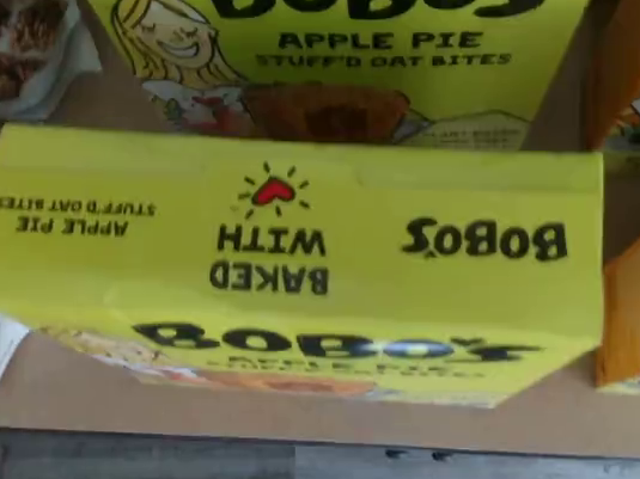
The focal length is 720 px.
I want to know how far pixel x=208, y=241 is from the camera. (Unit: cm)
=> 17.5 centimeters
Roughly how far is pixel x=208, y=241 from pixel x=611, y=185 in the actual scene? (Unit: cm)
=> 22.0 centimeters
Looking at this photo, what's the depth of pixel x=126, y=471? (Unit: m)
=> 1.014 meters
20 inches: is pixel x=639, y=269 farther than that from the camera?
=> no
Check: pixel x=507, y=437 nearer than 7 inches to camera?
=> no
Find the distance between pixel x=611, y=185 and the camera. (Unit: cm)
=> 32.7 centimeters
